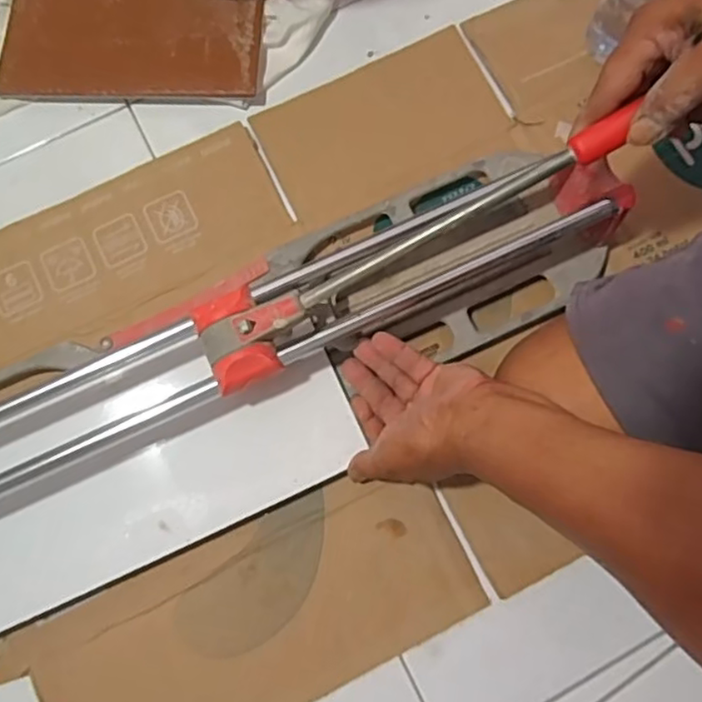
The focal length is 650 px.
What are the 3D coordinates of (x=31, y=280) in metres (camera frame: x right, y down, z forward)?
(-0.285, -0.064, 0.565)

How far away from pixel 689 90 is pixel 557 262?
21.3 centimetres

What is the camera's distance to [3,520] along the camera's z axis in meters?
0.504

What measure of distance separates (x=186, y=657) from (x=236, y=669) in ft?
0.126

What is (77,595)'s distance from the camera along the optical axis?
507mm

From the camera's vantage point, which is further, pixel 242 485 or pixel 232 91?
pixel 232 91

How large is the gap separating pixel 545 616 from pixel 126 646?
31.8 cm

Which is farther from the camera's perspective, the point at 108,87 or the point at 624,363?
the point at 108,87

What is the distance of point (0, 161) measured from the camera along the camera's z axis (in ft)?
1.952

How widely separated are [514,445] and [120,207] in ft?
1.308

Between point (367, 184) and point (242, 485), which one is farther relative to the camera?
point (367, 184)

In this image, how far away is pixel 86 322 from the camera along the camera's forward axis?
562mm

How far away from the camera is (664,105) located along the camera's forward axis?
14.74 inches

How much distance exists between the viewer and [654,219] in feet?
1.921

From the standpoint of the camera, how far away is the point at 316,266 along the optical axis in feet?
1.615

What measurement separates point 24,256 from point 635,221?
1.789 ft

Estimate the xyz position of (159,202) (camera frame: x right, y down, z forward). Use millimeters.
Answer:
(-175, -135, 576)

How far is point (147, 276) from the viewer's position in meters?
0.568

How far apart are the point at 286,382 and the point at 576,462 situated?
23.5 centimetres

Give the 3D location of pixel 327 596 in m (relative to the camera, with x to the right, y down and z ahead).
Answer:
(-0.020, 0.187, 0.525)

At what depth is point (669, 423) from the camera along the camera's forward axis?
0.407 m

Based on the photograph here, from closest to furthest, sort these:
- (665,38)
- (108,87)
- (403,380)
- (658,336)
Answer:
(665,38), (658,336), (403,380), (108,87)

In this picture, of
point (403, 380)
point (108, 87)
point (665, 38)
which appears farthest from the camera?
point (108, 87)
